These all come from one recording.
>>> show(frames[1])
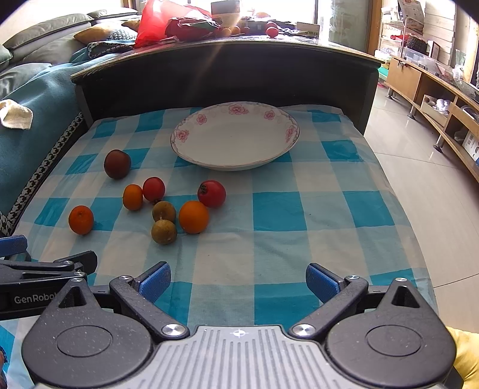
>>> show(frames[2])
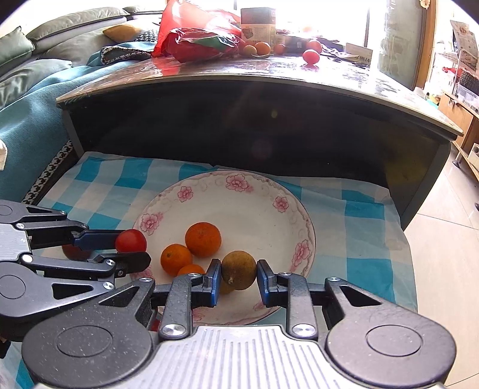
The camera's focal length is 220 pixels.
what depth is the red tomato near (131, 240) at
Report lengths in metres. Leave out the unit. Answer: 0.169
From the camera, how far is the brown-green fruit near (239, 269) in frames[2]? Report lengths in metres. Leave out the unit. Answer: 0.132
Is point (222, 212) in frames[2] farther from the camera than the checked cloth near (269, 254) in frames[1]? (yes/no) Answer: yes
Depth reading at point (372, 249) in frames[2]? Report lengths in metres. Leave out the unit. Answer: 0.213
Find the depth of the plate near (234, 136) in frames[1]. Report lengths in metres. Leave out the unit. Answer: 0.332
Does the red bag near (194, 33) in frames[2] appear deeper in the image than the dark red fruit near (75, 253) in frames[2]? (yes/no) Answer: yes
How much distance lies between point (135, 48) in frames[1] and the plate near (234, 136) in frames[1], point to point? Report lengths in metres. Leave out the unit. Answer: 0.626
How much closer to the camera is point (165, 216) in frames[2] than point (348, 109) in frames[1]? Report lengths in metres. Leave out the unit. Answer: 0.137
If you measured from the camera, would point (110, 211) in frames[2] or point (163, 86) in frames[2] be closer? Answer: point (163, 86) in frames[2]
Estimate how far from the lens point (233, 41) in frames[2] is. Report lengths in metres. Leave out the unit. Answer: 0.267
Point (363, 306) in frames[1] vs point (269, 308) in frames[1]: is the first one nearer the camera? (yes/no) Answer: yes
